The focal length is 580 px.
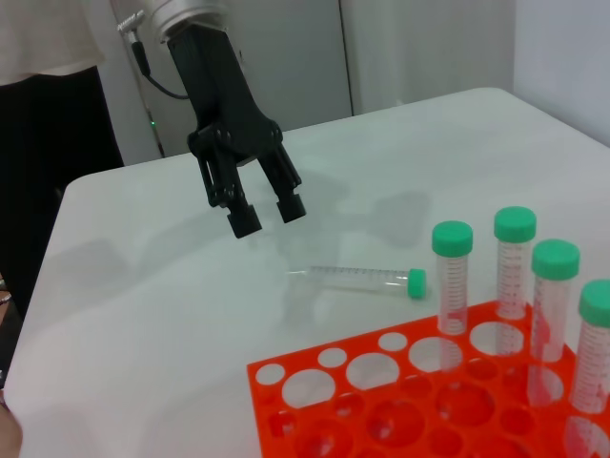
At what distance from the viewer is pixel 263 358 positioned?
0.439 m

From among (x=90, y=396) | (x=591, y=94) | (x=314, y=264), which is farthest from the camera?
(x=591, y=94)

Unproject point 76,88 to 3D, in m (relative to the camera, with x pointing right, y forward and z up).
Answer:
(-0.530, 1.317, 0.321)

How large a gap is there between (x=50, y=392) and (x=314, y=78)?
5.956 ft

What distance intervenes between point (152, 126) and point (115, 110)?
9.60 inches

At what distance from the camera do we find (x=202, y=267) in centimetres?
55.3

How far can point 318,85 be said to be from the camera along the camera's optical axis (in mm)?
2125

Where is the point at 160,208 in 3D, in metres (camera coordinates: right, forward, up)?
(-0.172, 0.662, 0.025)

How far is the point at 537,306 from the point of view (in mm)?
309

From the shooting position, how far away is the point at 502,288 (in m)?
0.348

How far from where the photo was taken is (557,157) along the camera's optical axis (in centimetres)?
64.0

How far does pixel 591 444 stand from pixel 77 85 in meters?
1.300

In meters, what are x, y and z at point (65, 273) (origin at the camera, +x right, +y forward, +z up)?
(-0.242, 0.574, -0.042)

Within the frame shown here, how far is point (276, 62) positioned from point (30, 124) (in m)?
1.008

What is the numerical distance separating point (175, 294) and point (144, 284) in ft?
0.128

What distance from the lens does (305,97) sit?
84.55 inches

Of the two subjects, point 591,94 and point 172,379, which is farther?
point 591,94

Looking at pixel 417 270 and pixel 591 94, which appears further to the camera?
pixel 591 94

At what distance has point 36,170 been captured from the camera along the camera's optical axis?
50.98 inches

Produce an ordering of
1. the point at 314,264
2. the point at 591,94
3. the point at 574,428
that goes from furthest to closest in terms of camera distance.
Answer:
the point at 591,94 → the point at 314,264 → the point at 574,428

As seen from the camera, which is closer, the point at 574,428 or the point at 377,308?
the point at 574,428

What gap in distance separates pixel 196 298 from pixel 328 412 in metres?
0.222

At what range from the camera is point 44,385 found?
44.5cm
